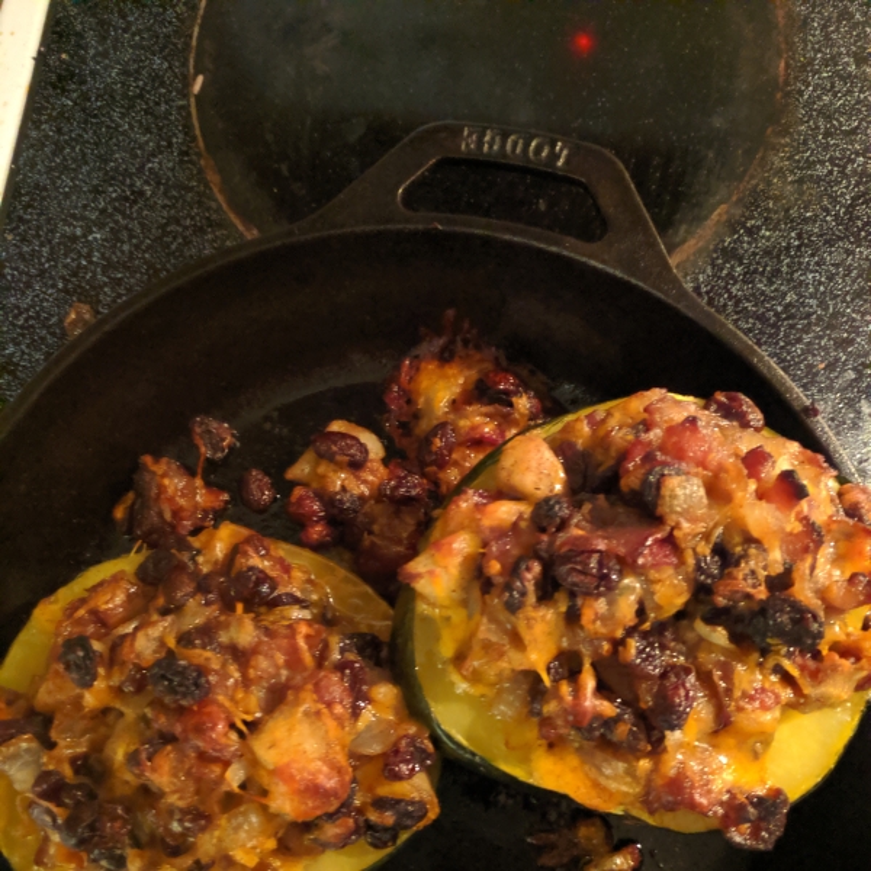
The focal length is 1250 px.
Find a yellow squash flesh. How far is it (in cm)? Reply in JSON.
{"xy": [563, 767], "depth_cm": 32.9}
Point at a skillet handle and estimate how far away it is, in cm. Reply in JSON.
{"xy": [523, 151], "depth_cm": 38.9}
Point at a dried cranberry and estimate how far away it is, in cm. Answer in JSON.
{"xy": [755, 818], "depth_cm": 32.1}
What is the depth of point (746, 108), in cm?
44.8
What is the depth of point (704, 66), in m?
0.442
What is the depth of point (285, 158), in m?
0.435
